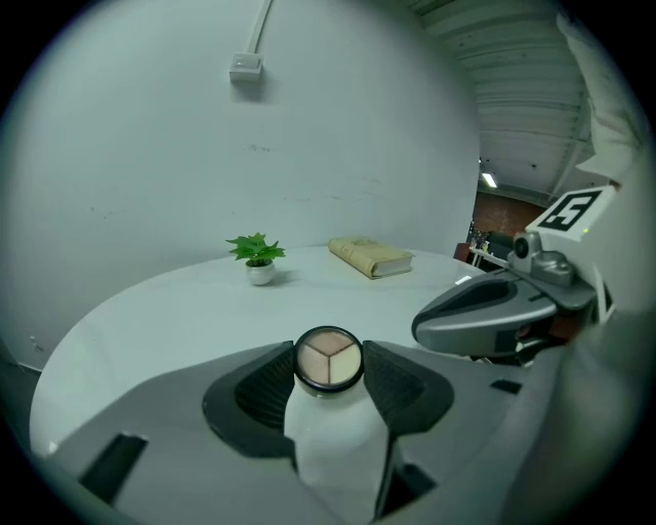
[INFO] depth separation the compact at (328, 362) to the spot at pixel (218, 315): 109 mm
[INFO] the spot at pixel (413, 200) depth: 736 mm
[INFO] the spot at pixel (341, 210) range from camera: 579 mm
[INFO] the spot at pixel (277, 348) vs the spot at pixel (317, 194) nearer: the spot at pixel (277, 348)
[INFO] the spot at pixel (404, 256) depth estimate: 391 mm
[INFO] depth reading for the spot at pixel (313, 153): 451 mm
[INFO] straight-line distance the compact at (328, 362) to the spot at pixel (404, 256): 364 mm
